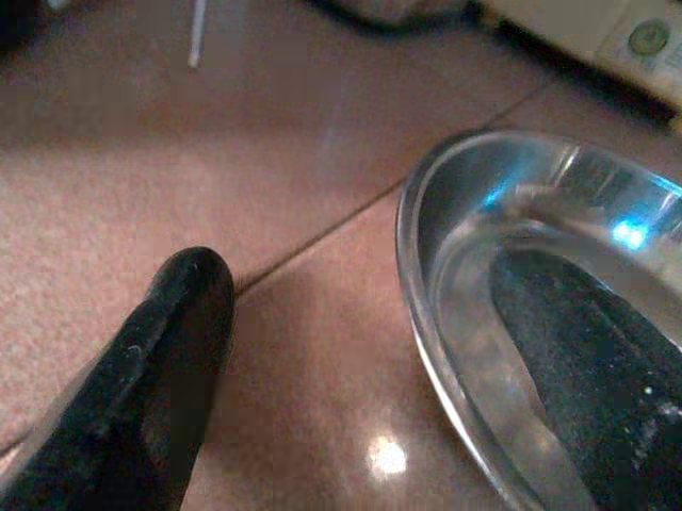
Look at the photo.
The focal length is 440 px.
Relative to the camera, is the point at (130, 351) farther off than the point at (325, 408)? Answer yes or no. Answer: no
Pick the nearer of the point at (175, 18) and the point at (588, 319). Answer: Of the point at (175, 18) and the point at (588, 319), the shallower in depth is the point at (588, 319).
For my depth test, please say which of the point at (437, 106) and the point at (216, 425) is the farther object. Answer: Checking the point at (437, 106) against the point at (216, 425), the farther from the camera turns out to be the point at (437, 106).
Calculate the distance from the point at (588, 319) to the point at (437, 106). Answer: A string stretched from the point at (588, 319) to the point at (437, 106) would measure 15.2 cm.
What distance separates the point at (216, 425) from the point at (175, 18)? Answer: The Euclidean distance from the point at (216, 425) to the point at (175, 18) measures 19.1 cm.
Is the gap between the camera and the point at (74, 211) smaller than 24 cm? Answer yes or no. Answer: yes
